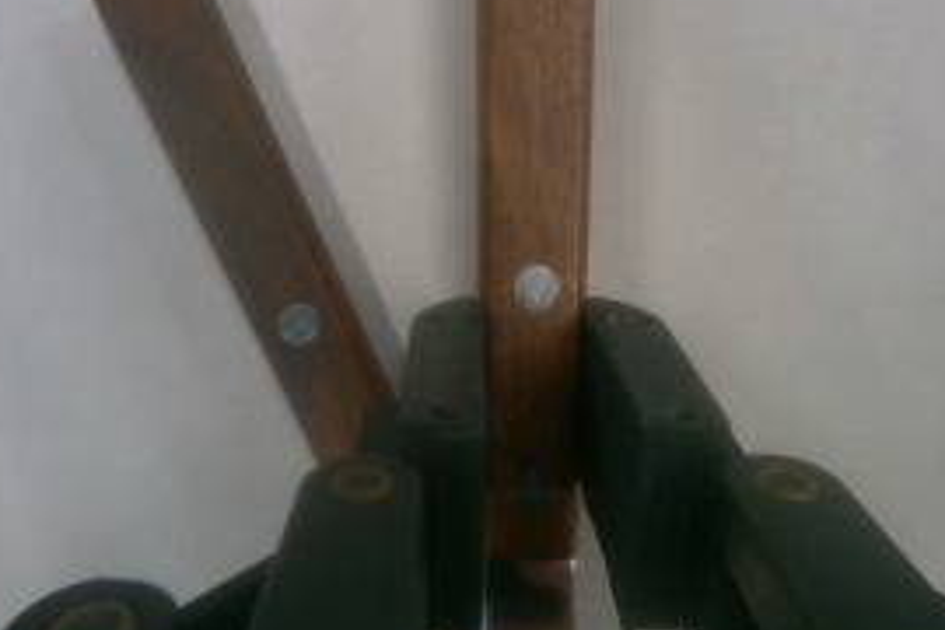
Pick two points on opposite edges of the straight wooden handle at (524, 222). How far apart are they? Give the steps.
Real span ≈ 1.2 cm
Endpoints: (482, 221), (587, 224)
Span in pixels = √((587 - 482)² + (224 - 221)²) = 105 px
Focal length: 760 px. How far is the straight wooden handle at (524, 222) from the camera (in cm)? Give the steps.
Distance = focal length · real span / span in pixels = 760 · 1.2 / 105 = 8.7 cm
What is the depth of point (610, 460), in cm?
8.1
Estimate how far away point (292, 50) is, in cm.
12.3
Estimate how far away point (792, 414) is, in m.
0.120
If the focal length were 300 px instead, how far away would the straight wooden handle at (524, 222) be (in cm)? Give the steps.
Distance = focal length · real span / span in pixels = 300 · 1.2 / 105 = 3.4 cm
